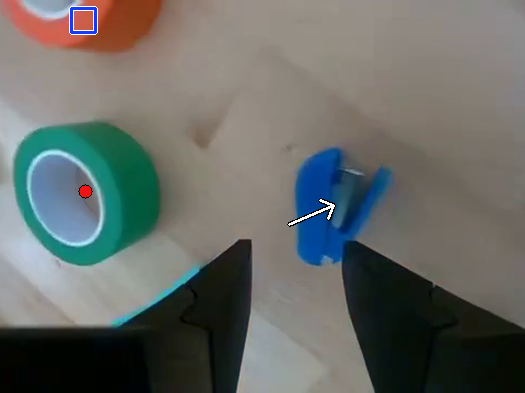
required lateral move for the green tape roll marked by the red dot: Left.
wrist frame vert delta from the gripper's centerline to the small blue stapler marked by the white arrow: Up by 1 cm.
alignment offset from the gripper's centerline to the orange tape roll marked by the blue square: Left by 7 cm and up by 7 cm.
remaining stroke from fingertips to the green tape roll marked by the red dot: 6 cm.
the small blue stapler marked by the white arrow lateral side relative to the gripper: Right.
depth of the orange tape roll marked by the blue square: 12 cm.
